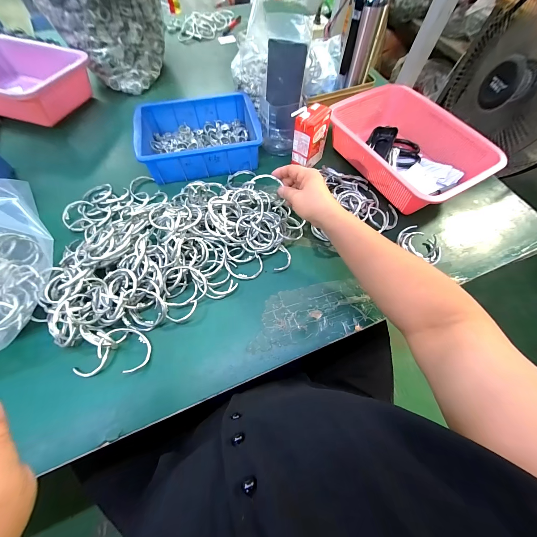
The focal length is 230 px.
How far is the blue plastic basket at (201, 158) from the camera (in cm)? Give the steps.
Opposite edges: (133, 147), (261, 130)
Real size ≈ 28.1 cm
Size in pixels = √((261 - 133)² + (147 - 130)²) = 129 px
Depth = focal length · real size / size in pixels = 230 · 28.1 / 129 = 50.1 cm
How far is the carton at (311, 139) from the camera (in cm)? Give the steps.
Opposite edges: (314, 103), (308, 167)
Real size ≈ 13.2 cm
Size in pixels = √((314 - 308)² + (167 - 103)²) = 64 px
Depth = focal length · real size / size in pixels = 230 · 13.2 / 64 = 47.4 cm
